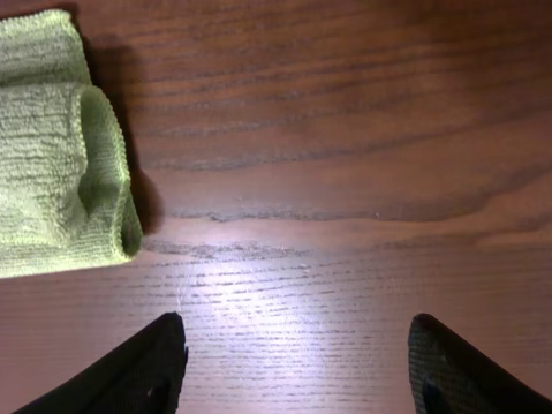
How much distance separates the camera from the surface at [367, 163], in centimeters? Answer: I'd say 16.7 centimeters.
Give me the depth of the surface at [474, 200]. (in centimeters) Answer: 16.4 centimeters from the camera.
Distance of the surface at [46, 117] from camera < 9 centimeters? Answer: no
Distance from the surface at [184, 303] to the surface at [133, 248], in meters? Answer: It comes to 0.045 meters.
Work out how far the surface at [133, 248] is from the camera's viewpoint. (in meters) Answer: The camera is 0.182 meters from the surface at [133, 248].
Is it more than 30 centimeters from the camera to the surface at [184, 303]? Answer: no
